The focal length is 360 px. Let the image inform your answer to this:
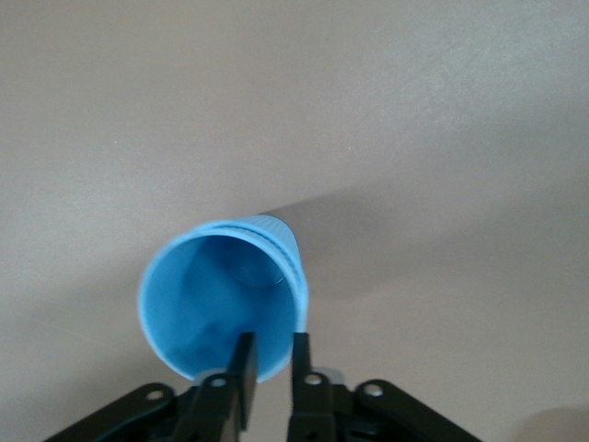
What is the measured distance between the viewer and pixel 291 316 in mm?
215

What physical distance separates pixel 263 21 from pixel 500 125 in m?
0.20

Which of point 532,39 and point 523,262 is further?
point 523,262

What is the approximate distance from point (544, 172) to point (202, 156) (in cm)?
26.5

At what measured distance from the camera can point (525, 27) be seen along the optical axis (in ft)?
0.83

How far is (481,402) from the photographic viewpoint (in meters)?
0.30

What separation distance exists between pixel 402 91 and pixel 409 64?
0.02 m

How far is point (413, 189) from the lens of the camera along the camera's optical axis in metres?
0.28

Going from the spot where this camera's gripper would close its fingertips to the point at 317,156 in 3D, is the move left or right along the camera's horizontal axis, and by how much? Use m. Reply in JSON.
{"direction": "right", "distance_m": 0.027}

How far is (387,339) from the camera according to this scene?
30.1 cm

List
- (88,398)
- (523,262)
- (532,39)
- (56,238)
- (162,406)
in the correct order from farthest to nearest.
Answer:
1. (88,398)
2. (56,238)
3. (523,262)
4. (532,39)
5. (162,406)

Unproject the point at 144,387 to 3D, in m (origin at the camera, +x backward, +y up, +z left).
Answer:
(-0.111, -0.052, 0.048)

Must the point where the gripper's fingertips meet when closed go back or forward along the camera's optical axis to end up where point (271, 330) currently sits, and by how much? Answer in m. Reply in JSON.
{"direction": "forward", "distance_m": 0.050}

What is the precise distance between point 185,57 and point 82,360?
28.9cm

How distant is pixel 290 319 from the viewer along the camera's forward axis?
21.0cm

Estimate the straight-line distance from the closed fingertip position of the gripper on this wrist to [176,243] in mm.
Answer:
69

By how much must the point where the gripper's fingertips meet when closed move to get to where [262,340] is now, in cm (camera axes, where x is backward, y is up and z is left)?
(-4.0, -0.8, 0.9)

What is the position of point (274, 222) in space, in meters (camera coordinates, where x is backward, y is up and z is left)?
(-0.266, 0.000, 0.016)

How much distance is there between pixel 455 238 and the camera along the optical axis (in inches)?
11.10

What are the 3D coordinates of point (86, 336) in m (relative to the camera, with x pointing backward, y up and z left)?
(-0.328, -0.106, 0.196)

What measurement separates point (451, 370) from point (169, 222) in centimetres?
27.0

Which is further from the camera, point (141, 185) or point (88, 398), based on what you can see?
point (88, 398)

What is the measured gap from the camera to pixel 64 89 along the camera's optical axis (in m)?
0.29

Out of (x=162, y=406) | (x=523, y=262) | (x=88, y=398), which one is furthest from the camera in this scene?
(x=88, y=398)

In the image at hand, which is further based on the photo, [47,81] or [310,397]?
[47,81]

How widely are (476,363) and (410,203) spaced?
0.15 m

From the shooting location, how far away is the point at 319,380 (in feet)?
0.38
